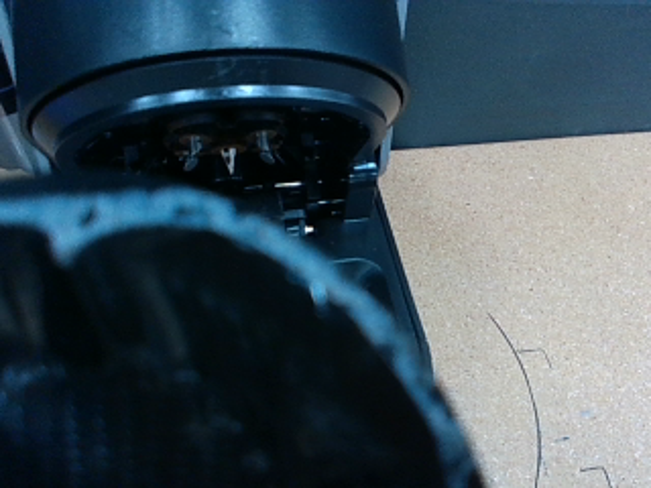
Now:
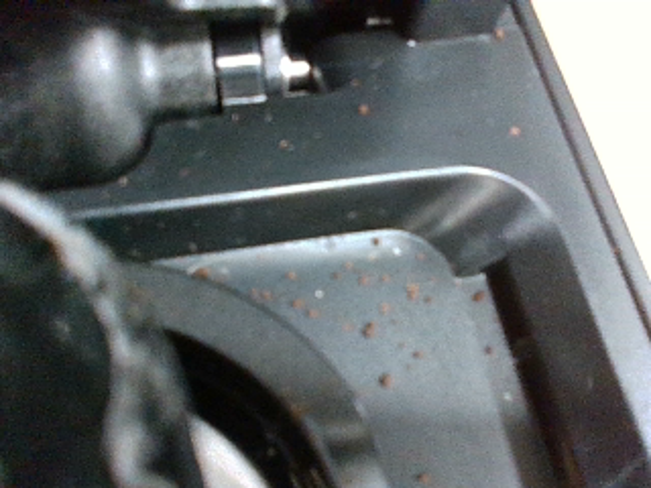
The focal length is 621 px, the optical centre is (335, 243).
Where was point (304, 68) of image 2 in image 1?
[311, 229]
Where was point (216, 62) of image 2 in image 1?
[287, 230]
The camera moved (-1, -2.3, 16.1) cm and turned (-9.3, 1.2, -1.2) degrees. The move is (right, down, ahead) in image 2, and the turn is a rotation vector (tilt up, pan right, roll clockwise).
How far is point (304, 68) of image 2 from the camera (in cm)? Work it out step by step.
Same point in image 1: (311, 229)
Lens distortion: small
Corrected for the turn = (311, 229) rotated by (9.3, -1.2, 1.2) degrees = (299, 126)
Parallax in y = 126 - 68 = 58 px
Pixels from centre = 126 - 243 = -117 px
Depth = (focal length * move down - pixels from centre * move ahead) / parallax = (621 * (-2.3) - (-117) * 16.1) / 58 = (-1428.3 - (-1883.7)) / 58 = 455.4 / 58 = 7.9 cm
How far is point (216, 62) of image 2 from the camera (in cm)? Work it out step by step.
Same point in image 1: (287, 230)
Lens distortion: small
Corrected for the turn = (287, 230) rotated by (9.3, -1.2, 1.2) degrees = (274, 127)
Parallax in y = 127 - 62 = 65 px
Pixels from centre = 127 - 243 = -116 px
Depth = (focal length * move down - pixels from centre * move ahead) / parallax = (621 * (-2.3) - (-116) * 16.1) / 65 = (-1428.3 - (-1867.6)) / 65 = 439.3 / 65 = 6.8 cm
